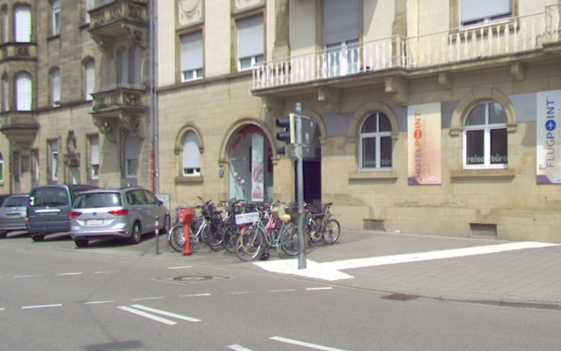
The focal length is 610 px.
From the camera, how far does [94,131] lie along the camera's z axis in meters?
30.2

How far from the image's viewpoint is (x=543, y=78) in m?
14.4

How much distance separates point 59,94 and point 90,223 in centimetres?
1760

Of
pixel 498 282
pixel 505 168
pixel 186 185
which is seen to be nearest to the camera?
pixel 498 282

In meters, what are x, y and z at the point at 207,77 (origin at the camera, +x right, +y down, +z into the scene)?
(-2.76, -3.70, 24.10)

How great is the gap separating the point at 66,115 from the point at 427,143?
70.7 ft

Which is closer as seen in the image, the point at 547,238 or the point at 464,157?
the point at 547,238

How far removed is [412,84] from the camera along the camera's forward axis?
17.2m

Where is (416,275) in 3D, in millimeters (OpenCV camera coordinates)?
(2537, 1807, 11135)

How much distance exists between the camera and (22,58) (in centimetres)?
3468

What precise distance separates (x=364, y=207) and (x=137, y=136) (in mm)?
12364

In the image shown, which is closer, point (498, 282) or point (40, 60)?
point (498, 282)

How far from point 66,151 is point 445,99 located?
72.5 ft

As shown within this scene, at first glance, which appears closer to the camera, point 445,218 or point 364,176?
point 445,218

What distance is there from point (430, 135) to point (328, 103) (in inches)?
142

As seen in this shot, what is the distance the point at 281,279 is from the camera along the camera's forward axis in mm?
11159

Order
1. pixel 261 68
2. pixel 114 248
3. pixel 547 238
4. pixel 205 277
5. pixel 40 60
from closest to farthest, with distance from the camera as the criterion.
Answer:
1. pixel 205 277
2. pixel 547 238
3. pixel 114 248
4. pixel 261 68
5. pixel 40 60

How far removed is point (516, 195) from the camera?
14.9m

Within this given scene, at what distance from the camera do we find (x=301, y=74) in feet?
67.1

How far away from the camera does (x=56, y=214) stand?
19893 mm

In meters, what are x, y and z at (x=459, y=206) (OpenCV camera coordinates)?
(4.85, 0.82, 16.05)

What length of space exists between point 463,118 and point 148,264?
8.87 m

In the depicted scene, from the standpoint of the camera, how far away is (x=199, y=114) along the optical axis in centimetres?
2430
